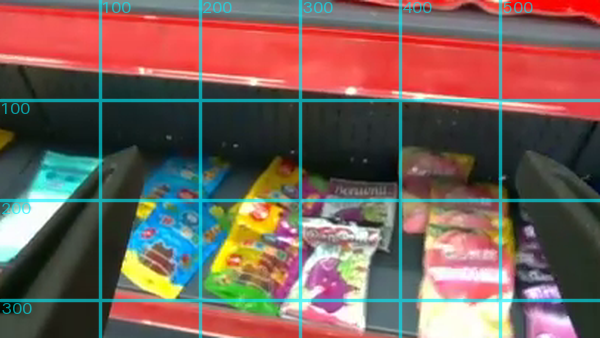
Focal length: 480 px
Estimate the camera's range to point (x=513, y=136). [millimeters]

709 millimetres.

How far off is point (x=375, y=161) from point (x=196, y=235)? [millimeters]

304 millimetres.

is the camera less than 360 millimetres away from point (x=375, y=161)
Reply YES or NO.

NO.

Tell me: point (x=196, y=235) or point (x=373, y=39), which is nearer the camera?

Point (x=373, y=39).

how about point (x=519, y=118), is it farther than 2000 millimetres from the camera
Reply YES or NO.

NO.

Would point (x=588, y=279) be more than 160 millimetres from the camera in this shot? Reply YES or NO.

NO.

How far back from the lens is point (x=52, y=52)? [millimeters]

348 millimetres.

